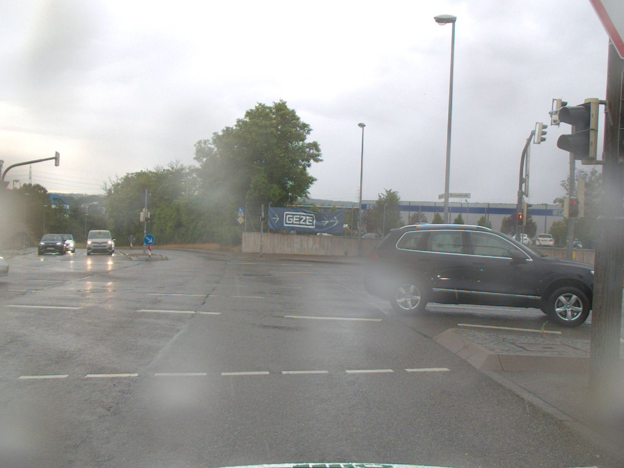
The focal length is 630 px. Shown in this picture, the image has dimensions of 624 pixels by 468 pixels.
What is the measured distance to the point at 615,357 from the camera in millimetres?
7278

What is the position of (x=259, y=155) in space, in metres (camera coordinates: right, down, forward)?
(-4.33, -6.27, 52.47)

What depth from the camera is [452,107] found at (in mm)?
19788

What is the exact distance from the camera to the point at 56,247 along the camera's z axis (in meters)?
46.5

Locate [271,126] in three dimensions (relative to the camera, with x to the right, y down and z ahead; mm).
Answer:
(-3027, -7650, 46806)

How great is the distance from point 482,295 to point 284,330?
414 centimetres

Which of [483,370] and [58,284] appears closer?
[483,370]

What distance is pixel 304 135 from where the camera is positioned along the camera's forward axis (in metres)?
52.8

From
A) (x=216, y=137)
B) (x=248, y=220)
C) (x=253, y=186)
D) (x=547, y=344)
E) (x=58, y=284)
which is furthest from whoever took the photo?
(x=216, y=137)

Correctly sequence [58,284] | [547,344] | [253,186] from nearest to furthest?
[547,344] < [58,284] < [253,186]

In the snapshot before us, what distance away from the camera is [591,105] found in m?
6.41

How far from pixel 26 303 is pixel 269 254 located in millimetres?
29599

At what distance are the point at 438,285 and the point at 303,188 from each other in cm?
3806

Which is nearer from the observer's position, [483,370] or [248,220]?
[483,370]

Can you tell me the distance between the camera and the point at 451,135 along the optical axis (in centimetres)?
1987

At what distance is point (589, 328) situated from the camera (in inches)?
441

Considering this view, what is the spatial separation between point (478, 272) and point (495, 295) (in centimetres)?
51

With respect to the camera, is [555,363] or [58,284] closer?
[555,363]

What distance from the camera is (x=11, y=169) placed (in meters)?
41.4

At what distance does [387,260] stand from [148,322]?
4.66 metres

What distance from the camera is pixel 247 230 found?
160ft

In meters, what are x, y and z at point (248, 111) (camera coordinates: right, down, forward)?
(-5.01, -9.14, 49.31)

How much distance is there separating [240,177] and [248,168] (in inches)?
63.7
